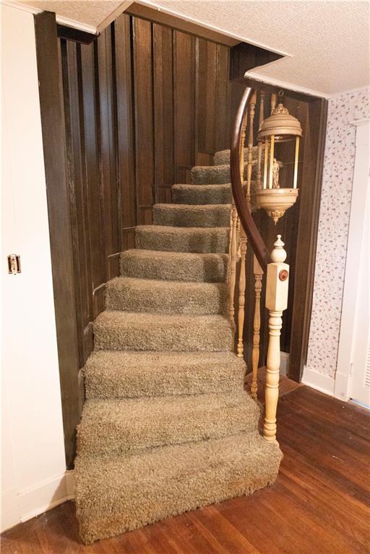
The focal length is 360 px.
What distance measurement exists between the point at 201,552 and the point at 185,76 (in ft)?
11.8

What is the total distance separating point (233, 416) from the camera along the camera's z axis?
75.8 inches

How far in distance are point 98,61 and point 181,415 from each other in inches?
86.6

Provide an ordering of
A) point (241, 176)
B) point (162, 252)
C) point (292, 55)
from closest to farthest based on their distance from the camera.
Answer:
point (292, 55) → point (241, 176) → point (162, 252)

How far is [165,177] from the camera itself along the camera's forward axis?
10.8 ft

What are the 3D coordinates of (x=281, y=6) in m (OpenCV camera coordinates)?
(0.37, -1.03, 1.37)

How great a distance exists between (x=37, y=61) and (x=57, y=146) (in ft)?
1.07

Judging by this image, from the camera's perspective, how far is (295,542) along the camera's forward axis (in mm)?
1563

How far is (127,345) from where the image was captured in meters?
2.20

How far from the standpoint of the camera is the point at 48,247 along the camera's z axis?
1.58 m

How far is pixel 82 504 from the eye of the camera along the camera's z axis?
1.52 meters

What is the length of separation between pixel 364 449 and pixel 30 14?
279cm

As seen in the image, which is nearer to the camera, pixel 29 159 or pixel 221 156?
pixel 29 159

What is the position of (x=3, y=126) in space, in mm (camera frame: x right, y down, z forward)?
(-705, -584, 1394)

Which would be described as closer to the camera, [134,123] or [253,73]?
[253,73]

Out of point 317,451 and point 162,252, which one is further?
point 162,252

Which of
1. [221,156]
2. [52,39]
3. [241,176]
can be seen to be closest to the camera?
[52,39]

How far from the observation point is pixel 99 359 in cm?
207

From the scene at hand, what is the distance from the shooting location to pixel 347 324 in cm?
264

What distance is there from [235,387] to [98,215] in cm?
138

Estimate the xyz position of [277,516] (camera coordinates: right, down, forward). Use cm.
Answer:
(44, 113, 170)

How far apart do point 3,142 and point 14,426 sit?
47.7 inches

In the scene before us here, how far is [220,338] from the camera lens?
222 cm
